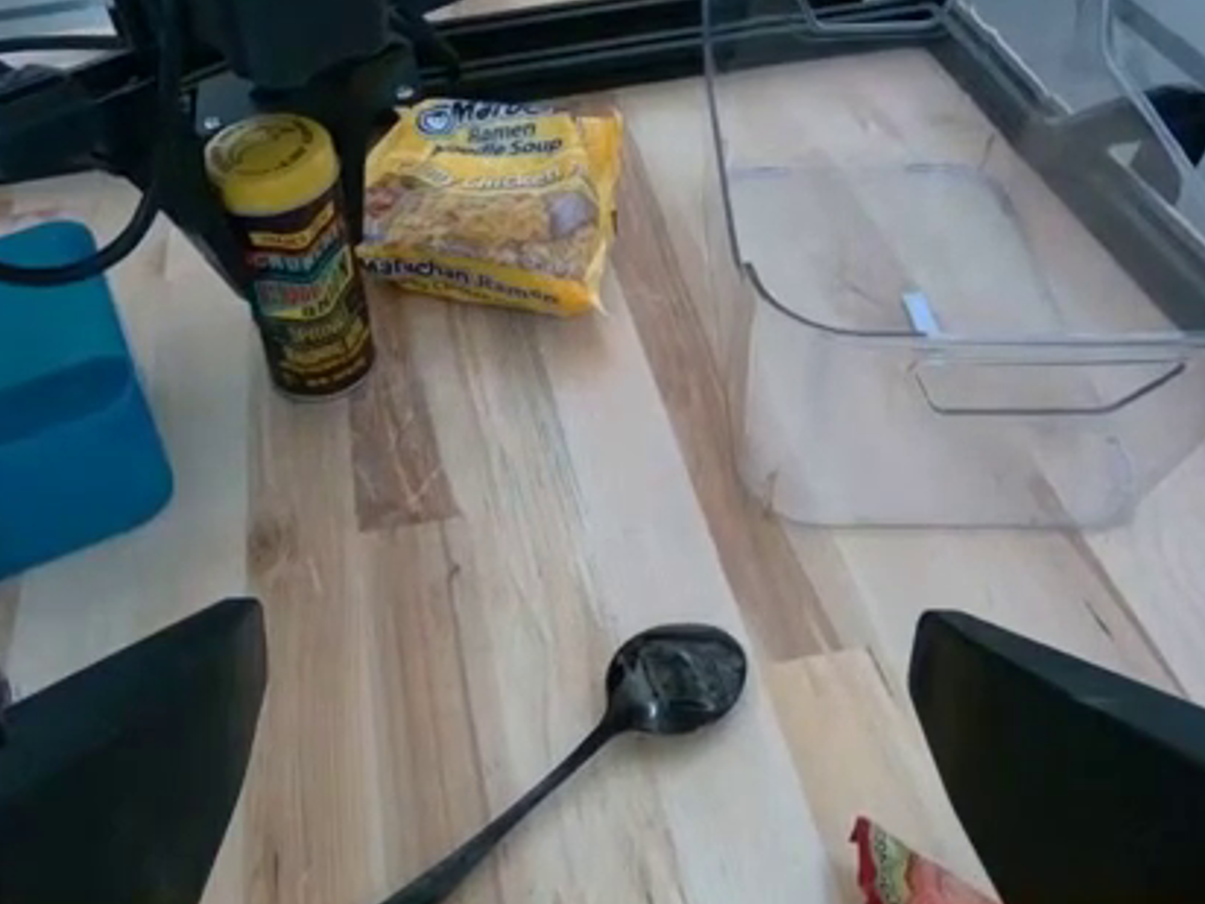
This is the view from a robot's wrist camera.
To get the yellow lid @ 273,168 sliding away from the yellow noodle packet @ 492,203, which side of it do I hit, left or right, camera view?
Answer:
Right.
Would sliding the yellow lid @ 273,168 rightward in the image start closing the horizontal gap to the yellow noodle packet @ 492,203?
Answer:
Yes.
